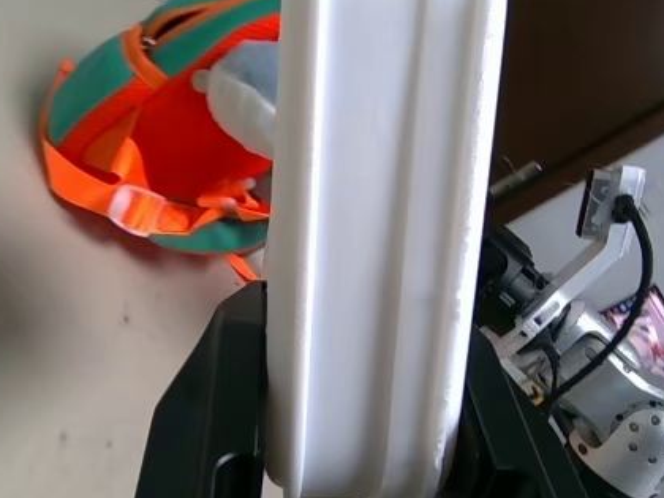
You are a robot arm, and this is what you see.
Between the point at <562, 193> and the point at <353, 130>, the greater distance from the camera belongs to the point at <562, 193>.
Of the pencil case at <384, 196> and the point at <45, 468>, the one farther from the camera is the point at <45, 468>.
Along the camera's viewing axis, the point at <73, 342> is 366 mm out.
The depth of the point at <304, 315> is 85 mm.
Comparing how far the point at <525, 154> and the point at <511, 323> are from the camera, the nearer is the point at <511, 323>.
